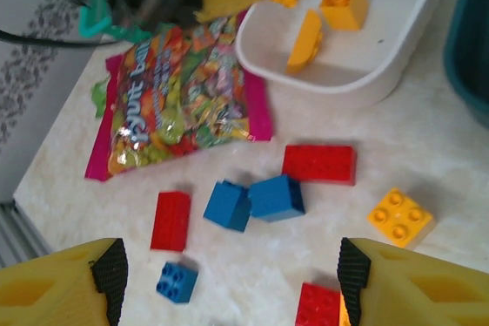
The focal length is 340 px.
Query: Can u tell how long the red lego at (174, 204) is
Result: Around 6.2 centimetres.
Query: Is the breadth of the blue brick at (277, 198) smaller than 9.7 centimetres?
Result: Yes.
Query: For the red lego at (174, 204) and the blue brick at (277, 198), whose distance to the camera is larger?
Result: The red lego.
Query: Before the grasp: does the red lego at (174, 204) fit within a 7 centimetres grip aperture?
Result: Yes.
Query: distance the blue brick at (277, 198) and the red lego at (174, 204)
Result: Around 12.9 centimetres.
